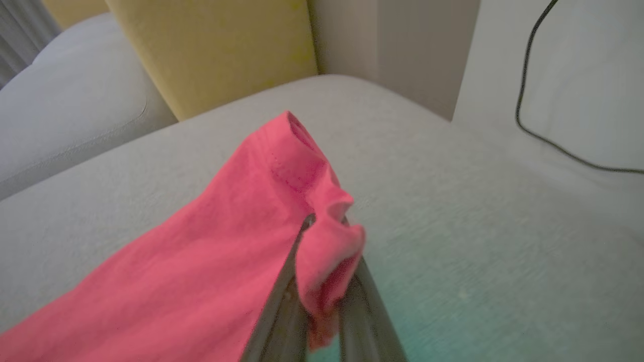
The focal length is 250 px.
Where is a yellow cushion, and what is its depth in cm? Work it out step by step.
Location: (222, 48)
Edges: (141, 60), (315, 60)
Size in the image = 315 - 141 = 174 px
True size ≈ 31.0 cm
Distance = focal length × true size / size in the image = 250 × 31.0 / 174 = 44.5 cm
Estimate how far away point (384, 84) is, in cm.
44.0
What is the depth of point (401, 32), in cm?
39.4
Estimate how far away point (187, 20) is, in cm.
36.6
